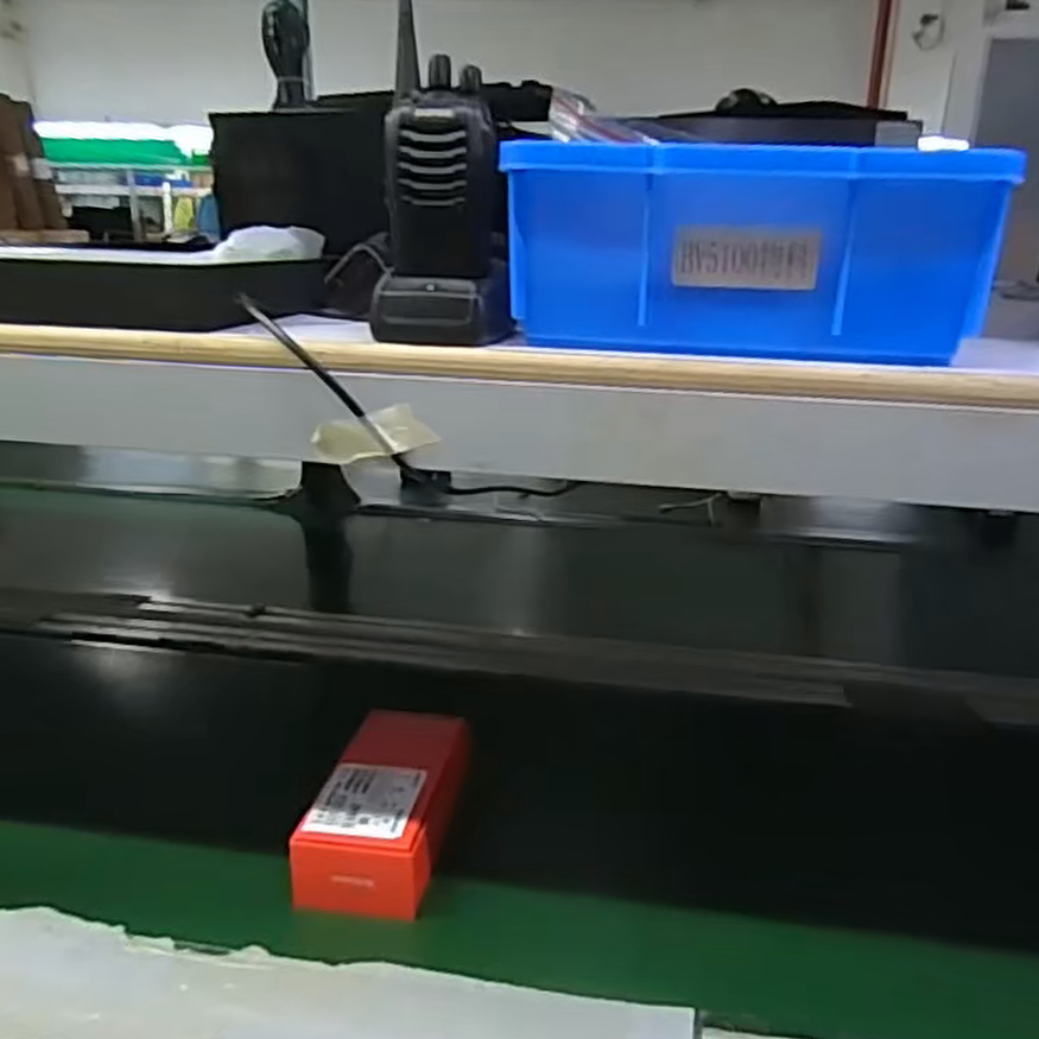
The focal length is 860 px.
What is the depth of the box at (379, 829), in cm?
69.8
